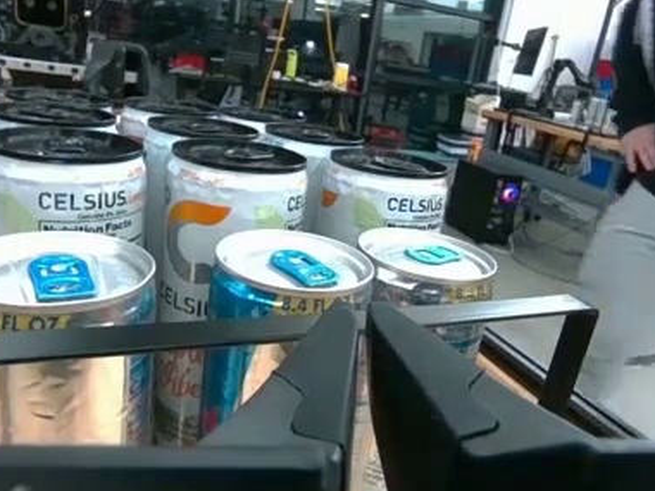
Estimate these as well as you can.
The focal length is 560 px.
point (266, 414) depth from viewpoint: 0.064 metres.
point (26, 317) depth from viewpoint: 0.143 metres.
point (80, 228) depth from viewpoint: 0.183 metres.
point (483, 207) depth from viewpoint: 3.578 metres.
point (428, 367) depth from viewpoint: 0.077 metres.
